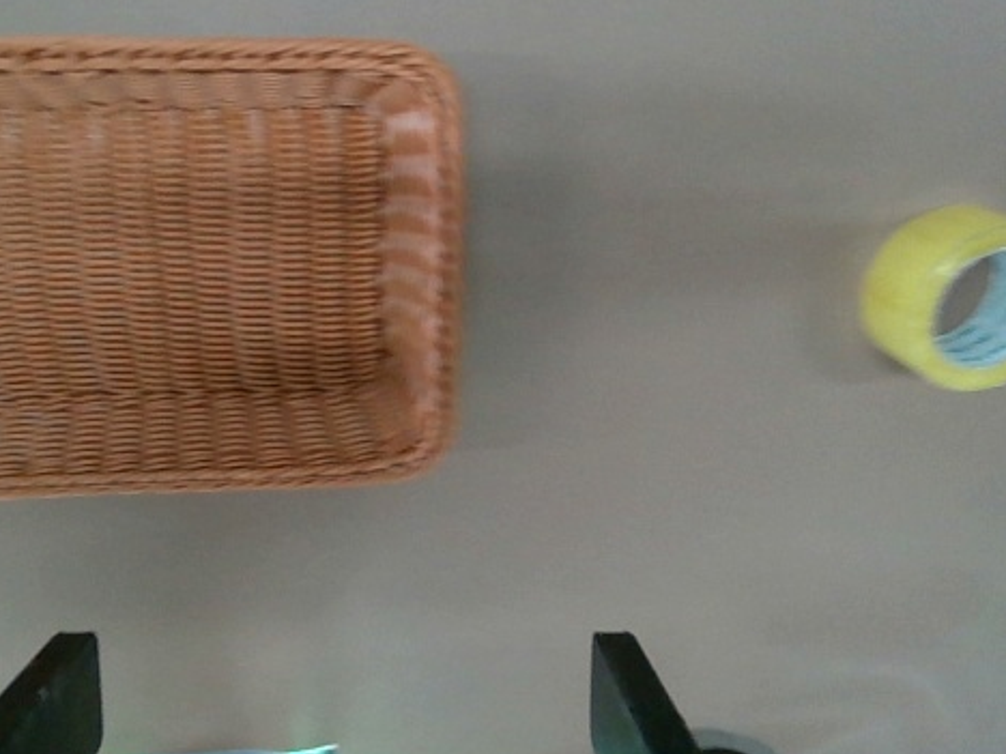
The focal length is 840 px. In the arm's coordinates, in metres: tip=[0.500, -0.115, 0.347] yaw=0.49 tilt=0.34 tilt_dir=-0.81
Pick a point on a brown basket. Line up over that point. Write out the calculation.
Brown basket: at (76, 267)
Where the gripper would land: (323, 205)
Offset right in the image ≈ -0.143 m
Offset up in the image ≈ -0.030 m
Image right, in the arm's axes = (cos(yaw), sin(yaw)) = (cos(0.49), sin(0.49)) = (0.882, 0.471)
Image up, in the arm's axes = (-sin(yaw), cos(yaw)) = (-0.471, 0.882)
Move = offset right × image right + offset up × image up = -0.143 × (0.882, 0.471) + (-0.030) × (-0.471, 0.882) = (-0.112, -0.094) m
Target = tip + move = (0.500, -0.115) + (-0.112, -0.094) = (0.388, -0.209) m
Length of the move = √((-0.112)² + (-0.094)²) = 0.146 m
Lined up to begin with (within 0.02 m)? 0.146 ≥ 0.02, so no
